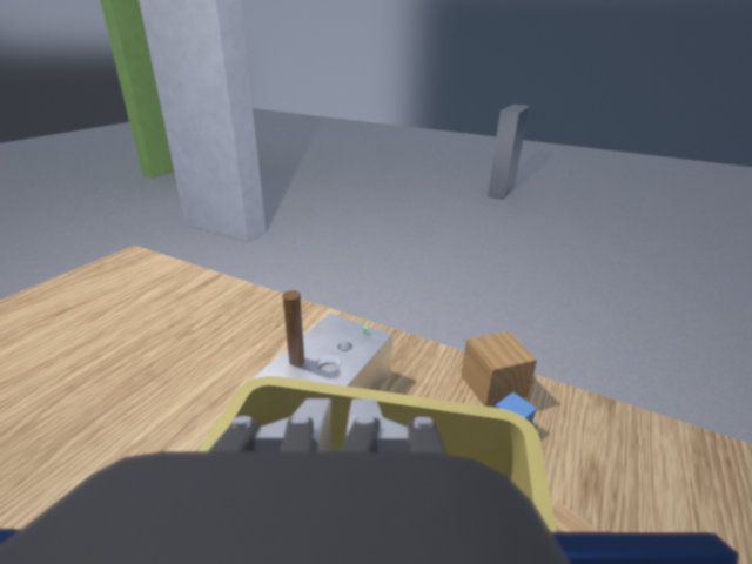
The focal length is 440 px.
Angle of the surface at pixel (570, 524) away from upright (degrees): 90 degrees
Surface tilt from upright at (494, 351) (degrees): 90 degrees
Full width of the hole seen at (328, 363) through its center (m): 0.021 m
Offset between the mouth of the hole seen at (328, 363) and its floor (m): 0.008 m
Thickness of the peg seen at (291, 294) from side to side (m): 0.013 m
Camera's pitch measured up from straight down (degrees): 60 degrees
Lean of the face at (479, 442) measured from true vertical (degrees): 0 degrees
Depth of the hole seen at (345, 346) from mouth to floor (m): 0.009 m
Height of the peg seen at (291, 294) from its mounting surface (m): 0.063 m
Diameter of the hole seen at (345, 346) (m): 0.013 m
